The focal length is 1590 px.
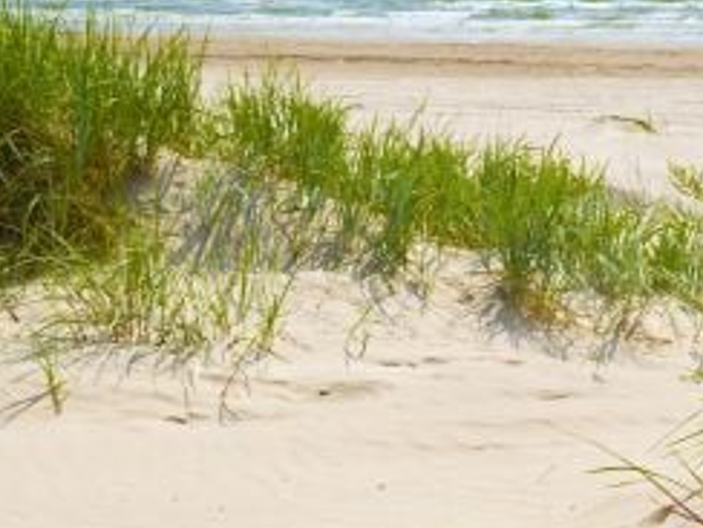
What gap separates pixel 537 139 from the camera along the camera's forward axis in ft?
40.1

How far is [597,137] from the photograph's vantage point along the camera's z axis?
481 inches

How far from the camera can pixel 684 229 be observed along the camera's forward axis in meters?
7.83

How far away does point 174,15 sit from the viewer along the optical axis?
3723cm

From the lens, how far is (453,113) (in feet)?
48.6

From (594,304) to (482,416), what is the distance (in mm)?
1485

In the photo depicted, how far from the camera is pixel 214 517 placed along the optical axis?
4.89 meters

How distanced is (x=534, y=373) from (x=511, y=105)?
1041 centimetres

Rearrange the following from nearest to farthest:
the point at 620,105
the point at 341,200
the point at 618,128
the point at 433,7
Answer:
1. the point at 341,200
2. the point at 618,128
3. the point at 620,105
4. the point at 433,7

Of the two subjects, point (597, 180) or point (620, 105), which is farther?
point (620, 105)

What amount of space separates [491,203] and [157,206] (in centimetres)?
156

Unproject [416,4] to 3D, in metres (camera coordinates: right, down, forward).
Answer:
(1.73, -6.79, 42.44)

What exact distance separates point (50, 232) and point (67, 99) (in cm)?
65

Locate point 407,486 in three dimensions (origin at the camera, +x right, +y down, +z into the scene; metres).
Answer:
(0.18, 0.73, 5.24)

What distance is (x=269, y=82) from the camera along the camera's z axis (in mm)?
8576

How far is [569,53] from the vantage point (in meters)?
25.1

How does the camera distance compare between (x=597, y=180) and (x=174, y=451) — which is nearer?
(x=174, y=451)

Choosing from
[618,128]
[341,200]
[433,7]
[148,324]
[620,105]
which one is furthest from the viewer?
[433,7]

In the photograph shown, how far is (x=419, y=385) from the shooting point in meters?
6.31

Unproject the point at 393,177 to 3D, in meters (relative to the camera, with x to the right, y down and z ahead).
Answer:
(0.20, -0.41, 7.68)

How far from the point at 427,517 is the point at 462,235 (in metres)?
3.08

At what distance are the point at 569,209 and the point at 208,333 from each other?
2.10 m

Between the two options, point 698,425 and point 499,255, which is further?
point 499,255
